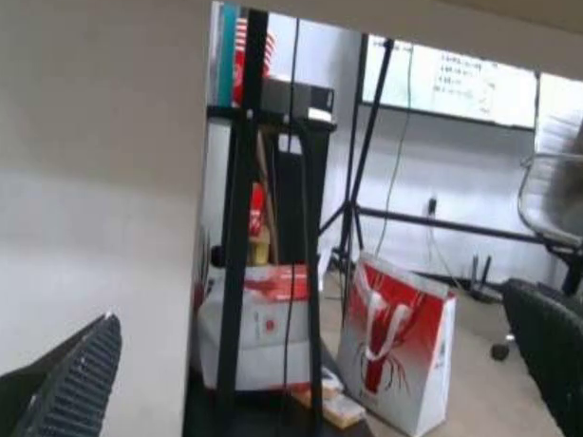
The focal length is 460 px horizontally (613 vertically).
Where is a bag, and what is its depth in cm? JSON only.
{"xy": [398, 327], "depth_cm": 120.8}
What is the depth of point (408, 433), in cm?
121.0
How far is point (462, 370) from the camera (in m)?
1.708
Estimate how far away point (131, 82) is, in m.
0.735
